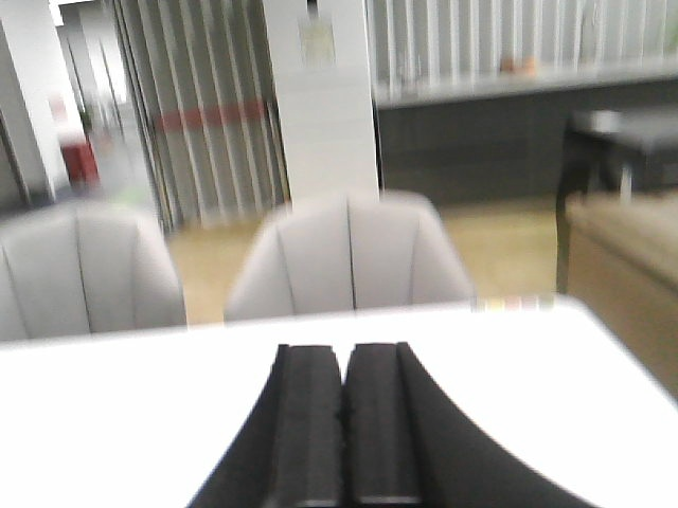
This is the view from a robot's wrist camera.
Question: depth of the point at (66,395)
A) 0.785 m B) 0.192 m C) 0.307 m D) 0.491 m
Answer: A

Question: Does the camera see the point at (114,409) at a greater distance than the point at (298,247)?
A) Yes B) No
Answer: B

Question: What's the depth of the point at (553,451) in this frame?
A) 1.031 m B) 0.589 m
Answer: B

Question: dist the point at (66,395) to the point at (155,369)?
A) 0.064 m B) 0.032 m C) 0.128 m D) 0.016 m
Answer: C

